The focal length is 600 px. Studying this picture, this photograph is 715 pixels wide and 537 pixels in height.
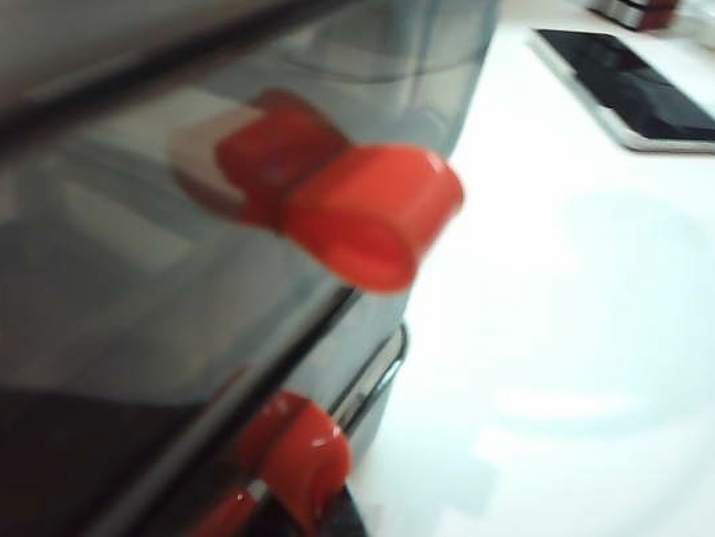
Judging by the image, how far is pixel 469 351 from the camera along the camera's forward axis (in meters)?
0.223

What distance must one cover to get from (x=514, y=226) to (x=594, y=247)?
1.49 inches

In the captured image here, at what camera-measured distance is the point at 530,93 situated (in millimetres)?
394

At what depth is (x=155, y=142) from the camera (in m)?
0.068

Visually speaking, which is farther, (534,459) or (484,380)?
(484,380)

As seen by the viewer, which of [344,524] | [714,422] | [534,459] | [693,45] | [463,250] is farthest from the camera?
[693,45]

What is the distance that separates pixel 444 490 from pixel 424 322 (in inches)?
2.67

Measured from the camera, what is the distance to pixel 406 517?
173 millimetres

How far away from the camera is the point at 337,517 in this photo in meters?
0.086

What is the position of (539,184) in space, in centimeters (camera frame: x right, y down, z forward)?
(9.6, -4.4, 31.4)

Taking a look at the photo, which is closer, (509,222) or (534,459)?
(534,459)

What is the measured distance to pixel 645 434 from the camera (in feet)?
0.675

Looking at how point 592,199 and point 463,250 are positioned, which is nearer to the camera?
point 463,250

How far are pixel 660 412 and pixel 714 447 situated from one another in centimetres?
2.0

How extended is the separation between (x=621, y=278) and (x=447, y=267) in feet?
0.263

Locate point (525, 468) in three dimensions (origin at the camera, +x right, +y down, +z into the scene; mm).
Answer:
(53, 63, 190)

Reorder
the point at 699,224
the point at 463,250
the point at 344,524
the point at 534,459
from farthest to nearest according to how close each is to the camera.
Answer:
the point at 699,224, the point at 463,250, the point at 534,459, the point at 344,524

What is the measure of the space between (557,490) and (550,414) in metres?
0.028

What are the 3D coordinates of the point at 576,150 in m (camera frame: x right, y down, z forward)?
(0.127, -0.069, 0.346)

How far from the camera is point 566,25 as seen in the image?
0.500 meters

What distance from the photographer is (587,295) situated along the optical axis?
25.4 centimetres

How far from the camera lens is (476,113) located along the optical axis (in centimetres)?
36.3
